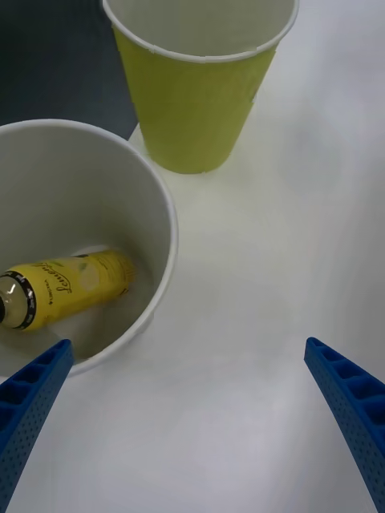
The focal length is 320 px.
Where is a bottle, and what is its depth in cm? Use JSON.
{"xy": [27, 296], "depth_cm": 27.6}
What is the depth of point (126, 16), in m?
0.382
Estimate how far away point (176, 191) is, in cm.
50.8
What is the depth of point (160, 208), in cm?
26.7
